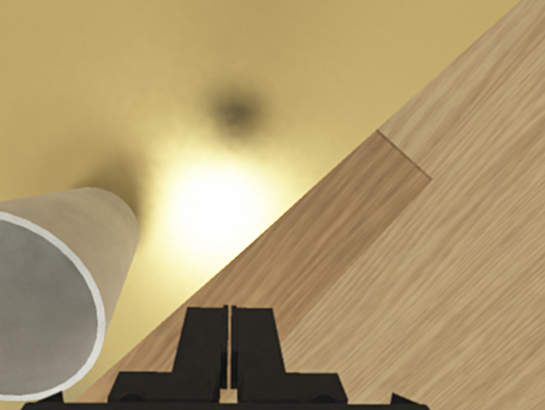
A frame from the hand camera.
**Question:** How far is the cup located at (19,290) in front of your fingers, counting only the gripper's forward direction? Answer in a sentence.
**Answer:** The gripper's remaining advance to be level with the cup located at (19,290) is 0.091 metres.

**Question:** How far is the point at (282,336) in front of your fingers, counting only the gripper's forward direction? Answer in a sentence.
**Answer:** The gripper's remaining advance to be level with the point at (282,336) is 0.143 metres.

**Question:** How far is the point at (190,237) in front of your fingers, counting only the gripper's forward direction? Answer in a sentence.
**Answer:** The gripper's remaining advance to be level with the point at (190,237) is 0.143 metres.

**Question:** How far is the point at (104,253) in front of your fingers, counting only the gripper's forward direction? Answer in a sentence.
**Answer:** The gripper's remaining advance to be level with the point at (104,253) is 0.055 metres.

**Question:** For this frame, decide whether the end effector is aligned with the point at (282,336) to within 0.043 metres. True or false?
**Answer:** false

**Question:** With a tolerance of 0.03 metres, is the gripper pointed at the point at (104,253)? True or false?
**Answer:** false

**Question:** Side of the cup located at (19,290) with respect to the end effector: left or right? Answer in a sentence.
**Answer:** From the hand's current position, the cup located at (19,290) is to the left.

